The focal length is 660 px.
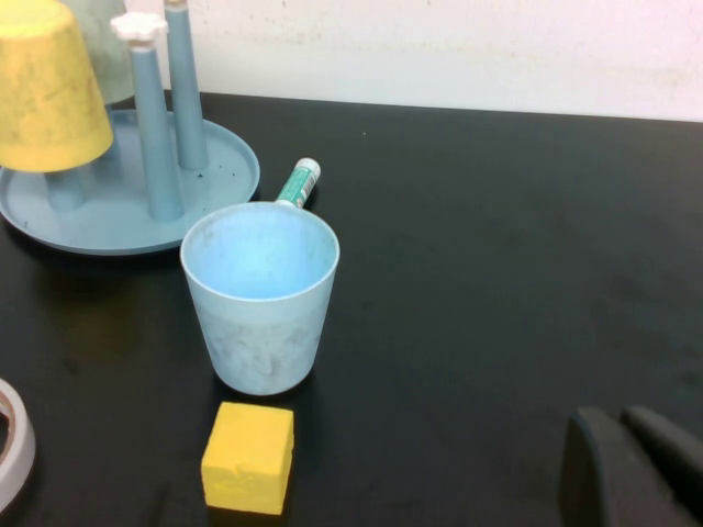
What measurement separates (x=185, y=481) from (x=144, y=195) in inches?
9.01

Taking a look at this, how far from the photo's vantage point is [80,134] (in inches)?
15.46

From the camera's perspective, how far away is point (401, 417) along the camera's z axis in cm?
34.7

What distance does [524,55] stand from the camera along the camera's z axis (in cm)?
60.7

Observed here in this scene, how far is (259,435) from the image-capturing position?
11.53 inches

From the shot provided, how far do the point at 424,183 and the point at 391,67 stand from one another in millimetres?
159

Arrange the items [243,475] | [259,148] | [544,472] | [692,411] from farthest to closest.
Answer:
[259,148], [692,411], [544,472], [243,475]

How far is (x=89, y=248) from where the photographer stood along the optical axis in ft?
1.359

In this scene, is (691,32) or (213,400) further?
(691,32)

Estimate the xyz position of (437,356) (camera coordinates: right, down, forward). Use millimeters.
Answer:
(54, 49, 381)

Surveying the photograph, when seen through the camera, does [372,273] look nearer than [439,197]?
Yes

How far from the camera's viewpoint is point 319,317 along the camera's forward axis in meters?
0.332

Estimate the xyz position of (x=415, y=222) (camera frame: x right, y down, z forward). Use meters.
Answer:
(0.052, -0.036, 0.477)

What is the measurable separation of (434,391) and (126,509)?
164 mm

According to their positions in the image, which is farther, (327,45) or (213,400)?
(327,45)

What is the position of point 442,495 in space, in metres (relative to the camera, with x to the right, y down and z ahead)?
(0.047, 0.106, 0.315)

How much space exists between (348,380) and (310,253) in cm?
7.3

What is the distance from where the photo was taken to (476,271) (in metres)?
0.440

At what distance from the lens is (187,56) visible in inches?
17.97

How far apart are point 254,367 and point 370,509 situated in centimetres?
8.7

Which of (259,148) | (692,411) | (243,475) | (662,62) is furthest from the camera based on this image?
(662,62)

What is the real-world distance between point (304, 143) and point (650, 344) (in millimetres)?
302

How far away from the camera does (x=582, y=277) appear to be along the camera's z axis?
0.445m
